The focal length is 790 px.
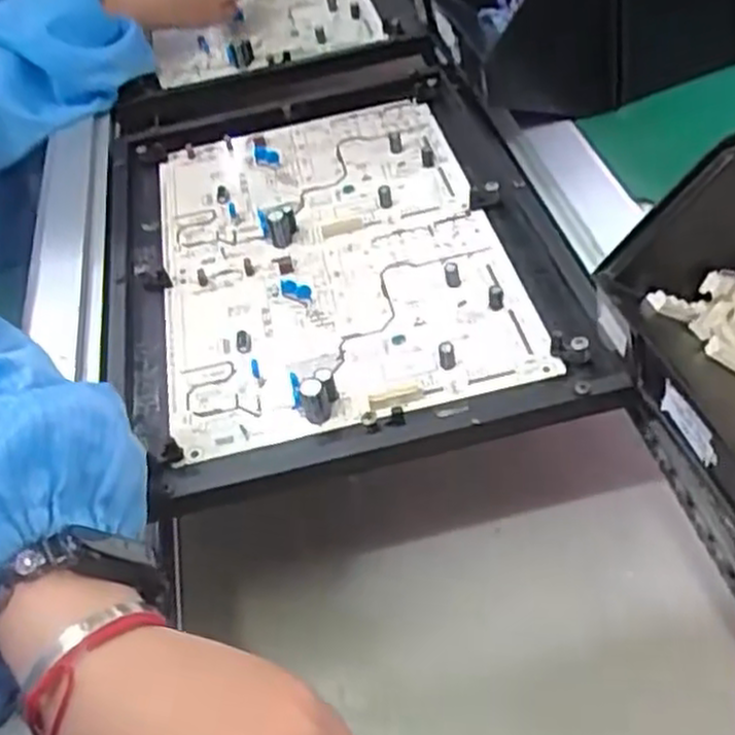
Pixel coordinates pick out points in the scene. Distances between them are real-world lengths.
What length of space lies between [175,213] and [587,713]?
382 millimetres

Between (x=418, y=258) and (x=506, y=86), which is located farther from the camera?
(x=506, y=86)

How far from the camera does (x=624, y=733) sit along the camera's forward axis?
0.37 m

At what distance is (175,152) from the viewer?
1.866 feet

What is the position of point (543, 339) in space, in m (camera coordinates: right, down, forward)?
(0.091, -0.015, 0.414)

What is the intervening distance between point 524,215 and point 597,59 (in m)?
0.18

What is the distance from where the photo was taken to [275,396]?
40.3cm

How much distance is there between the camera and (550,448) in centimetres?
45.8

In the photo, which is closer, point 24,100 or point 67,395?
point 67,395

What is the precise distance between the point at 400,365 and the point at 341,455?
0.217ft

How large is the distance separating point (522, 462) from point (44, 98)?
1.518 feet

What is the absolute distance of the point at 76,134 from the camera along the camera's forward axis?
0.61 m

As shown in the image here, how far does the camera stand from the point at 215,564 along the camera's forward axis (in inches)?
16.73

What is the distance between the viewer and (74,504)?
307mm

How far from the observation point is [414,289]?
0.45 m

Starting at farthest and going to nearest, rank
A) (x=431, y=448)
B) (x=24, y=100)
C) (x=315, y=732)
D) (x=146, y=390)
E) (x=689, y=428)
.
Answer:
(x=24, y=100)
(x=146, y=390)
(x=431, y=448)
(x=689, y=428)
(x=315, y=732)

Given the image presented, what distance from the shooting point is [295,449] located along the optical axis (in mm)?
377

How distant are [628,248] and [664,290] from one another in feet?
0.10

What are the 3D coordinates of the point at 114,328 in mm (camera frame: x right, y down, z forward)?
(-145, -22, 455)

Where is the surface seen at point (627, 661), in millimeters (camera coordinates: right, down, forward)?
(126, 142, 386)

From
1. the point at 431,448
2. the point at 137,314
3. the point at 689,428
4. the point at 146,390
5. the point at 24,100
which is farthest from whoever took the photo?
the point at 24,100

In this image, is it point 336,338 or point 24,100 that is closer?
point 336,338

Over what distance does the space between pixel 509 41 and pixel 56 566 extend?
1.560ft
